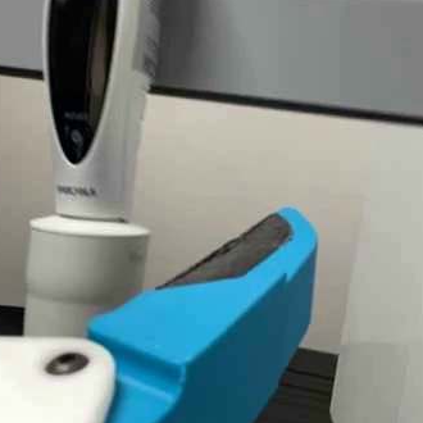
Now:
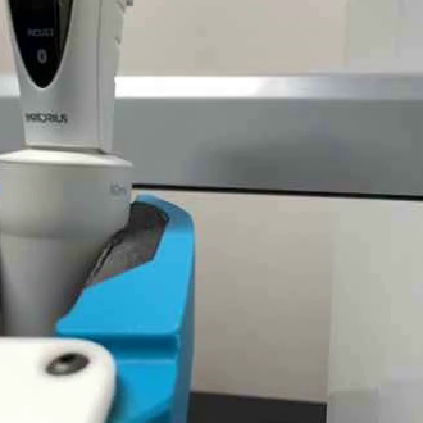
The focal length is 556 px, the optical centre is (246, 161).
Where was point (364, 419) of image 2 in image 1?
[388, 374]
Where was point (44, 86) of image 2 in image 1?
moved
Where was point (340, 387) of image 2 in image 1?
[361, 337]
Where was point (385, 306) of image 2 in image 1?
out of view
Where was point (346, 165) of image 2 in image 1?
out of view
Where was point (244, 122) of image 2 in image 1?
[319, 23]
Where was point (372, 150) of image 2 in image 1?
out of view
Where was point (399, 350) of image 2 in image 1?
out of view
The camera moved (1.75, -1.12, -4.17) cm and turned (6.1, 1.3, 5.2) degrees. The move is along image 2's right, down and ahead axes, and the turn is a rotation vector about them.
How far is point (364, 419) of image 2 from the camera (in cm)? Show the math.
In image 1: (388, 374)
Lens distortion: small
Without the rotation = (388, 374) rotated by (-6.1, -1.3, -5.2) degrees = (403, 429)
Parallax in x = 403 - 364 = 39 px
Pixels from centre = 403 - 246 = 157 px
Depth = (focal length * move right - pixels from centre * move ahead) / parallax = (556 * 1.75 - 157 * (-4.17)) / 39 = (973 - (-654.69)) / 39 = 1627.69 / 39 = 41.7 cm
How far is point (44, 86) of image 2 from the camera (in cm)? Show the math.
In image 1: it moved, so can't triangulate
Estimated depth ≈ 11.0 cm
